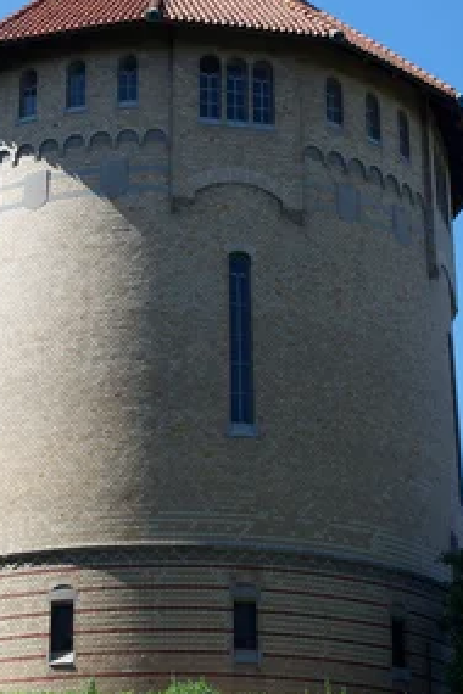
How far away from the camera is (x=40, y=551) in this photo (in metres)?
27.2

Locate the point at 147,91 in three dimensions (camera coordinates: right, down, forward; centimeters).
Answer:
(-145, -441, 2955)

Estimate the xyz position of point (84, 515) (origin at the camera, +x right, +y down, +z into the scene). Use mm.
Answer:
(-2320, 2639, 27234)

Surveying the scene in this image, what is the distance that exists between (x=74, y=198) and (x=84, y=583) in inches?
261

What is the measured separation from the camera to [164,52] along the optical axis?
97.6 ft

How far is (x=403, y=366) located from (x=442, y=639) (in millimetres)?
4687

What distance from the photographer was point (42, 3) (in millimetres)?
31561

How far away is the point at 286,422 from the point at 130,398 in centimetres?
257

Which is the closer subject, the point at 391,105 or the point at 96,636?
the point at 96,636

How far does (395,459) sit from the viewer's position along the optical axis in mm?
29466

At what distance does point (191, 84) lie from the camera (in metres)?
29.6

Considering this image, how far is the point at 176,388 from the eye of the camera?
27.9 m

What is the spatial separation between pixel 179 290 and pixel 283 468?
11.2ft

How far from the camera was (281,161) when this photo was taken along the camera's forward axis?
29661 millimetres

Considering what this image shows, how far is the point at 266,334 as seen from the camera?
93.8ft

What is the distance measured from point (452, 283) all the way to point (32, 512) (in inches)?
415

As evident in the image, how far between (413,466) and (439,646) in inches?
120

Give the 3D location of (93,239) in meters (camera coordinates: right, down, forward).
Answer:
(-2.31, -1.80, 28.84)

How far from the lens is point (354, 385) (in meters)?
29.2
